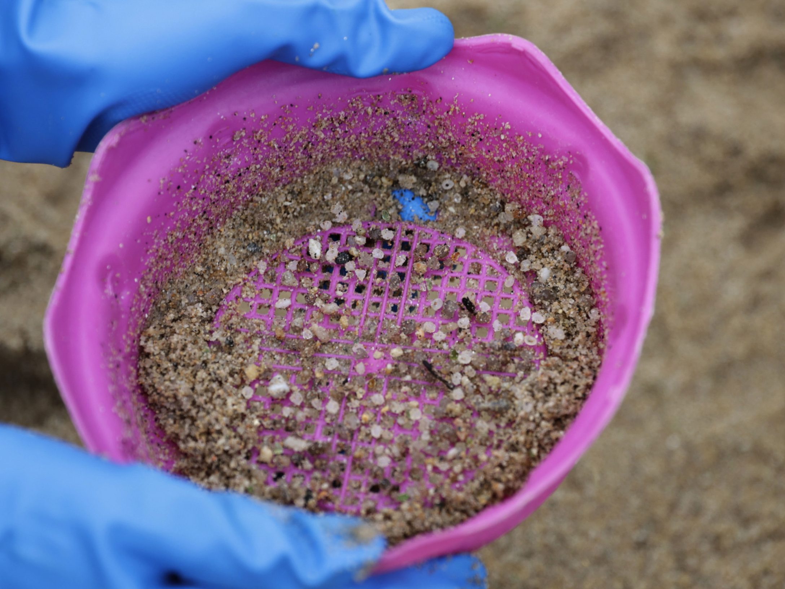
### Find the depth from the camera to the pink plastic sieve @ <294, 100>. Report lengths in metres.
Relative to the camera, the pink plastic sieve @ <294, 100> sits at a depth of 0.275m.

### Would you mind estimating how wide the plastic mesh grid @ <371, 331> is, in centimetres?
The plastic mesh grid @ <371, 331> has a width of 8.7cm.

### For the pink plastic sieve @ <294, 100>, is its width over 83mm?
yep

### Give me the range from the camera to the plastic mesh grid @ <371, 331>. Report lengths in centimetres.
The plastic mesh grid @ <371, 331> is at a depth of 28.4cm.

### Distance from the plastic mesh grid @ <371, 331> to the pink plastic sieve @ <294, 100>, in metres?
The distance separating the pink plastic sieve @ <294, 100> and the plastic mesh grid @ <371, 331> is roughly 0.069m.

